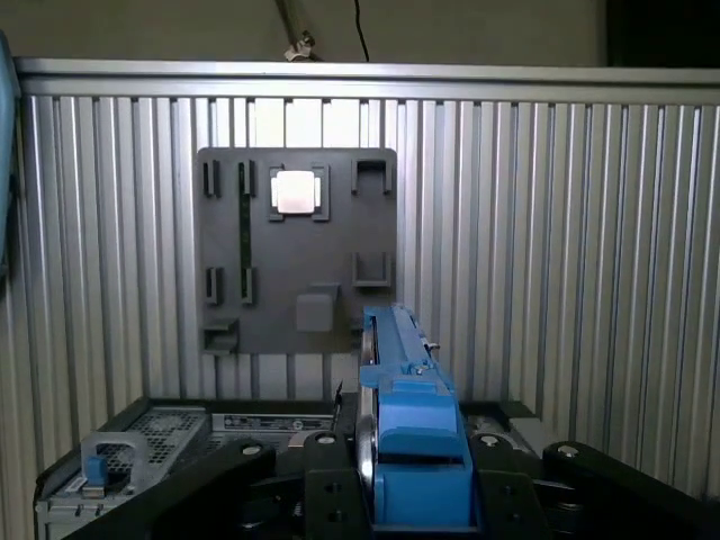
**What is the distance between the camera and point (403, 484)? In cm, please. Answer in JSON.**
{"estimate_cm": 9.0}

**Which sits closer to the camera, point (410, 332) or point (303, 249), in this frame? Answer in JSON.**
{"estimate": "point (410, 332)"}

**Can you tell how far point (114, 228) is from the camera? In cm, please. Answer in JSON.**
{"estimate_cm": 46.3}

**distance from camera to point (561, 93)? In cm, please. Answer in JSON.**
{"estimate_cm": 46.4}

